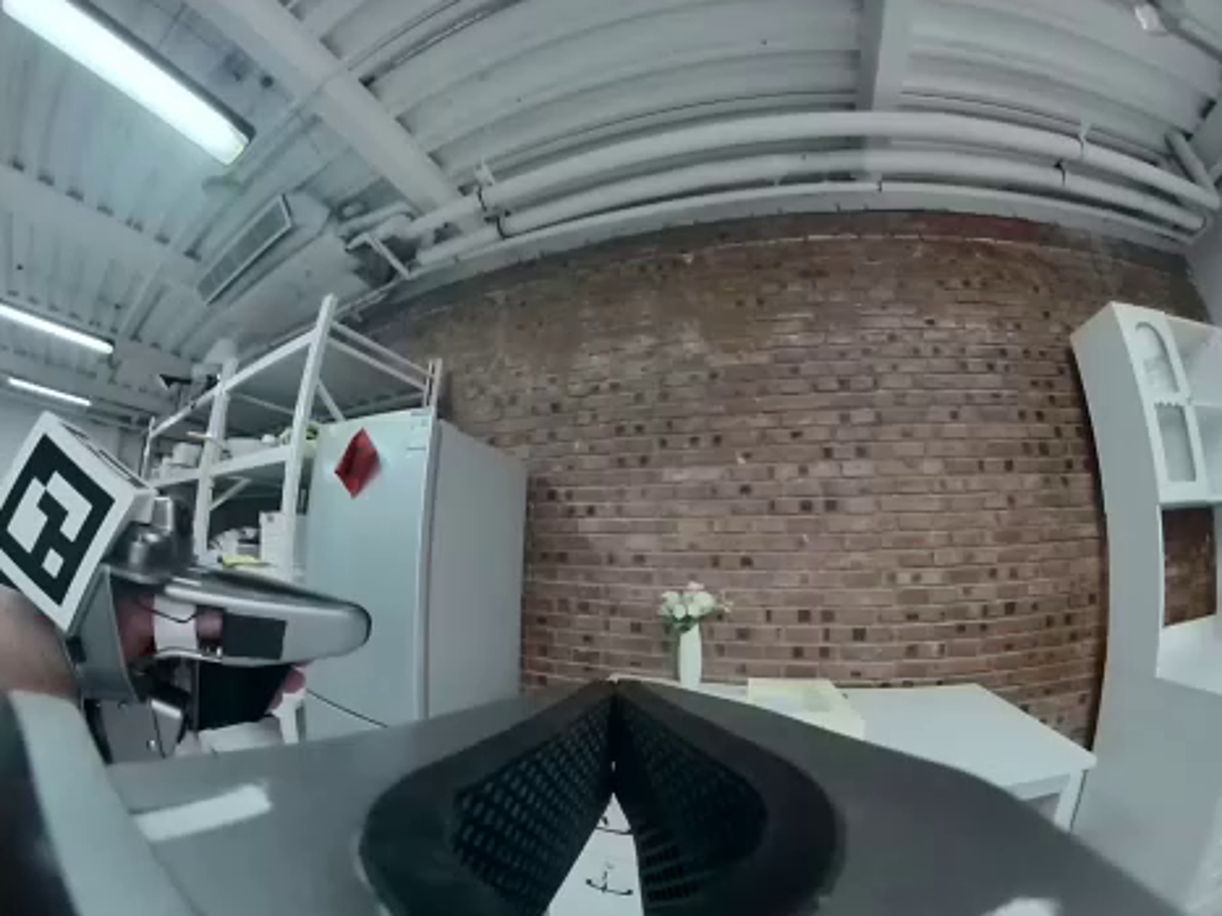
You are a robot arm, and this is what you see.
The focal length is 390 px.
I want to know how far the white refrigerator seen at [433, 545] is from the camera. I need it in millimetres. 973mm.
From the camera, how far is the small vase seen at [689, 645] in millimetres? 1202mm.
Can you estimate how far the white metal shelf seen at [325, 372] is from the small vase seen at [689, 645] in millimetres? 1848mm.
